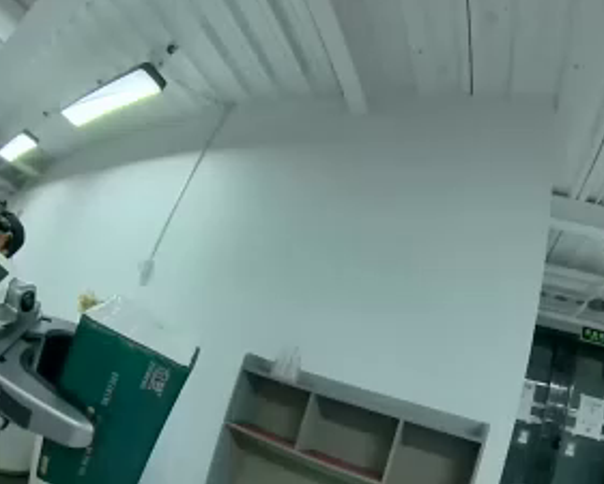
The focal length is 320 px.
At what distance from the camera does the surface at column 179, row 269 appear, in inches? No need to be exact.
Approximately 71in.

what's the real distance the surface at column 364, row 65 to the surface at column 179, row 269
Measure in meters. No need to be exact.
Around 1.49m.

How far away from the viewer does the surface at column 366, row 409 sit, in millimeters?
1015mm from the camera.

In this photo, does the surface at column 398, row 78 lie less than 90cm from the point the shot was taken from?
No.

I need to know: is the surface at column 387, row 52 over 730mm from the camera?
Yes.

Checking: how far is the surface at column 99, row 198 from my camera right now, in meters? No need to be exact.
That's 2.74m.

